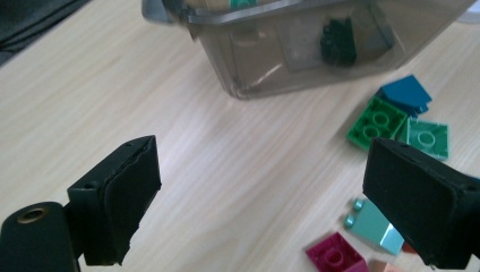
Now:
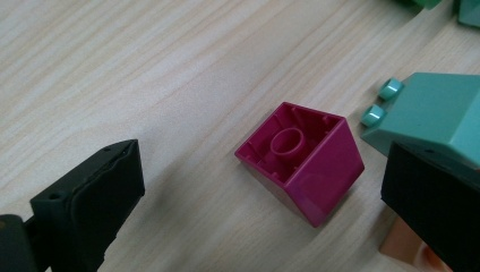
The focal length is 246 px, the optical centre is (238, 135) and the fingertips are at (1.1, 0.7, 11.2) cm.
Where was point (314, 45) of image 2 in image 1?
[315, 177]
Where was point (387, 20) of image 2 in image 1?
[356, 157]
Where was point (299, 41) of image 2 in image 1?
[306, 175]
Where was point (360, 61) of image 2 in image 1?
[342, 184]
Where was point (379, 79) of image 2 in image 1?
[354, 195]
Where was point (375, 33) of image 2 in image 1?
[349, 166]
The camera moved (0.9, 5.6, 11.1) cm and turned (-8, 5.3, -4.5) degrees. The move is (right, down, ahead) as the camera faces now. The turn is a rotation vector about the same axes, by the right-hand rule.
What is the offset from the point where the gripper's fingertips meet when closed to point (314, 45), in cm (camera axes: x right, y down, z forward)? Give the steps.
Match in image 1: (315, 177)
Lens distortion: small
With the camera's turn undone = (315, 177) rotated by (8, -5.3, 4.5) degrees = (288, 146)
Parallax in y = 146 − 45 = 101 px
Pixels from centre = 146 − 135 = 11 px
Depth = (focal length × move down − pixels from centre × move ahead) ÷ parallax = (246 × 5.6 − 11 × 11.1) ÷ 101 = (1377.6 − 122.1) ÷ 101 = 1255.5 ÷ 101 = 12.4 cm
Right of the camera = (x − centre x) × depth ÷ focal length = (314 − 238) × 12.4 ÷ 246 = 3.8 cm
Down from the camera = (y − centre y) × depth ÷ focal length = (45 − 135) × 12.4 ÷ 246 = -4.5 cm
Offset = (right, down, depth) − fingertips = (3.8, -4.5, 12.4) − (1.1, 0.7, 11.2) = (2.7, -5.2, 1.2) cm
If I closed now, would that point be between the fingertips? no
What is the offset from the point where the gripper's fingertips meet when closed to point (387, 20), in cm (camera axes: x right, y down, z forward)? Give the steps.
Match in image 1: (356, 157)
Lens distortion: small
With the camera's turn undone = (356, 157) rotated by (8, -5.3, 4.5) degrees = (328, 130)
Parallax in y = 130 − 20 = 110 px
Pixels from centre = 130 − 135 = -5 px
Depth = (focal length × move down − pixels from centre × move ahead) ÷ parallax = (246 × 5.6 − (-5) × 11.1) ÷ 110 = (1377.6 − (-55.5)) ÷ 110 = 1433.1 ÷ 110 = 13.0 cm
Right of the camera = (x − centre x) × depth ÷ focal length = (387 − 238) × 13.0 ÷ 246 = 7.9 cm
Down from the camera = (y − centre y) × depth ÷ focal length = (20 − 135) × 13.0 ÷ 246 = -6.1 cm
Offset = (right, down, depth) − fingertips = (7.9, -6.1, 13.0) − (1.1, 0.7, 11.2) = (6.8, -6.8, 1.8) cm
If I closed now, would that point be between the fingertips? no
